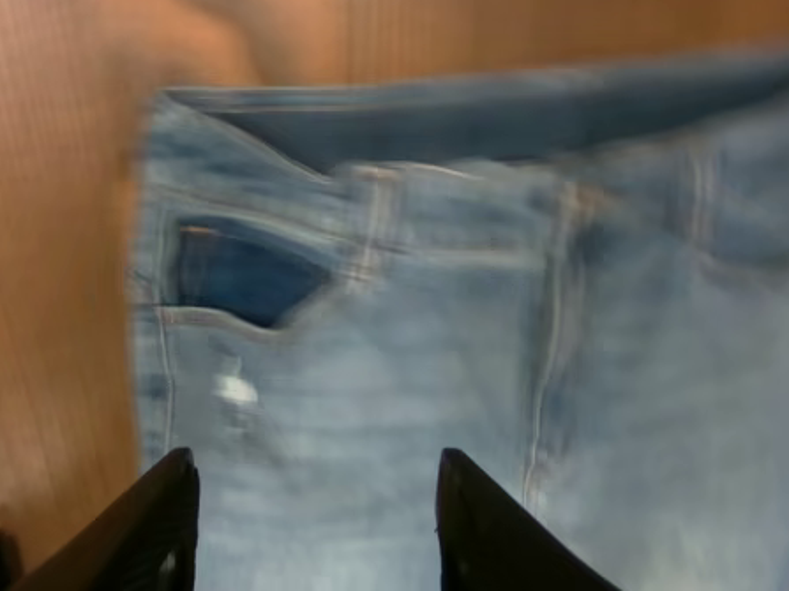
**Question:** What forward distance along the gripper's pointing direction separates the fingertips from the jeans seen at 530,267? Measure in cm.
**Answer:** 19.8 cm

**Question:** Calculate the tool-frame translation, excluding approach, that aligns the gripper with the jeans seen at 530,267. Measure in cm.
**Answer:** Right: 10.8 cm / down: 5.5 cm

